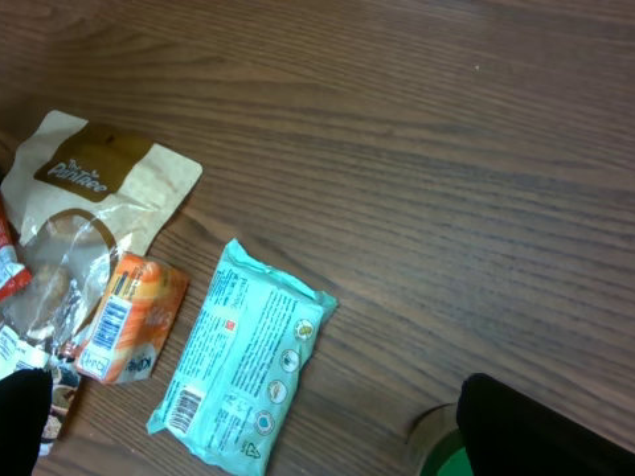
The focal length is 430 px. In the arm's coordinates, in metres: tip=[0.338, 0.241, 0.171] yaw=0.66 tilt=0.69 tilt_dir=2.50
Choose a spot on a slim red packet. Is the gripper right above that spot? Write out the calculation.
Slim red packet: at (8, 275)
Where the gripper would land: (319, 359)
Offset right in the picture ≈ -0.207 m
Offset up in the picture ≈ 0.052 m
Picture right, in the arm's axes = (cos(yaw), sin(yaw)) = (cos(0.66), sin(0.66)) = (0.790, 0.613)
Picture up, in the arm's axes = (-sin(yaw), cos(yaw)) = (-0.613, 0.790)
Move = offset right × picture right + offset up × picture up = -0.207 × (0.790, 0.613) + 0.052 × (-0.613, 0.790) = (-0.195, -0.086) m
Goal = tip + move = (0.338, 0.241) + (-0.195, -0.086) = (0.143, 0.155) m
Length of the move = √((-0.195)² + (-0.086)²) = 0.213 m
Lined up (within 0.02 m)? 0.213 ≥ 0.02, so no
